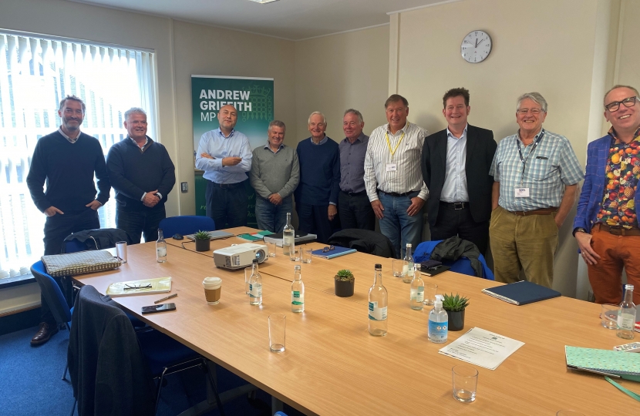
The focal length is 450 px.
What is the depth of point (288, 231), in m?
3.219
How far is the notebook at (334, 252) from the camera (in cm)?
322.9
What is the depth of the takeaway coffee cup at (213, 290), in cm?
222.3
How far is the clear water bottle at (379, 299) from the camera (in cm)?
187.0
